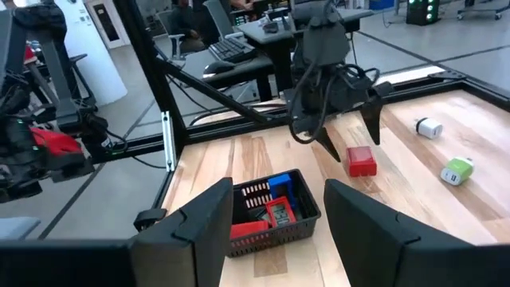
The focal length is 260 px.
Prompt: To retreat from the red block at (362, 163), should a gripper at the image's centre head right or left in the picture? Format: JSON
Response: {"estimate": "left"}

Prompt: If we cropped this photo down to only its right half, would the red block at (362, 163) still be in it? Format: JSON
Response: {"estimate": "yes"}

